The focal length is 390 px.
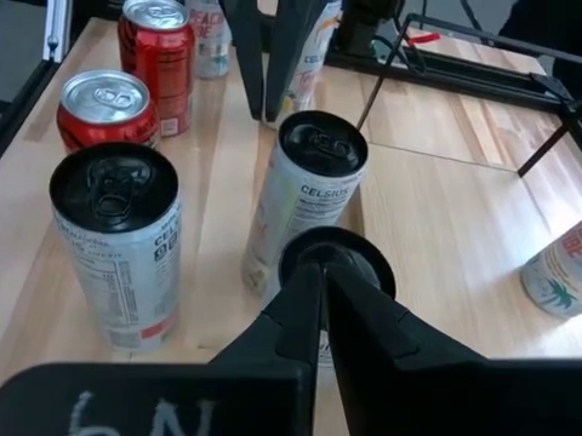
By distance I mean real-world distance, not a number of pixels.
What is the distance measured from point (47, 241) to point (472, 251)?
1.186 feet

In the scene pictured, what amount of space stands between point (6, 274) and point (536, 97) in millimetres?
731

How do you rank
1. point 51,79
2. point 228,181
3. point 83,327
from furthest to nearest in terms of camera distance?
1. point 51,79
2. point 228,181
3. point 83,327

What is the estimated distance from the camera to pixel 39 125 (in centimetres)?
38.5

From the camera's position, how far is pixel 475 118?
1.900ft

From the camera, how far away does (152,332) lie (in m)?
0.256

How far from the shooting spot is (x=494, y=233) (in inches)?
14.74

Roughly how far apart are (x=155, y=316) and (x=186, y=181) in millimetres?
176

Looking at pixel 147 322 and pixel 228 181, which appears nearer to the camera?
pixel 147 322

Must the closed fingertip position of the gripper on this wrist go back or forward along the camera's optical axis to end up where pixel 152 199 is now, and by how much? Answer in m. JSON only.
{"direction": "forward", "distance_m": 0.069}

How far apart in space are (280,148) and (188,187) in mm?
186

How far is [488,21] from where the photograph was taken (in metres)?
2.914

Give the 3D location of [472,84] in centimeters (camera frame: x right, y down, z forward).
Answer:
(28.2, -20.8, 60.6)

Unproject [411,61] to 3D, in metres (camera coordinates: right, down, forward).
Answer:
(0.185, -0.240, 0.597)

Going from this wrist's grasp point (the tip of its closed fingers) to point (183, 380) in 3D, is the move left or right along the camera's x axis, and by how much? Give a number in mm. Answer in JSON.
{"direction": "left", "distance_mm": 21}

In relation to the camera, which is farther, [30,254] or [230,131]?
[230,131]

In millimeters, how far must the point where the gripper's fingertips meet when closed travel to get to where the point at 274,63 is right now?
85

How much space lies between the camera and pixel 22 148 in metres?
0.363

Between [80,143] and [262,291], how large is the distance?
0.171 metres

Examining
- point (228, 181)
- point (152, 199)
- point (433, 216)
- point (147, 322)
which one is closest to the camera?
point (152, 199)

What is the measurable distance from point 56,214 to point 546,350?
1.150ft

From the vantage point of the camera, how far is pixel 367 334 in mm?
67

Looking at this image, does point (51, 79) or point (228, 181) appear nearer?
point (228, 181)

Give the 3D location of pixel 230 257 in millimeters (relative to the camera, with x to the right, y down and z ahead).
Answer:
(-52, 34, 346)

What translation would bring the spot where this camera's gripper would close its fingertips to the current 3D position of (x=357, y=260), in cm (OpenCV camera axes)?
(2.0, 0.2, 7.3)

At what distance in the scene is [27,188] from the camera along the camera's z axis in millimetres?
340

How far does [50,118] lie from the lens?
393 mm
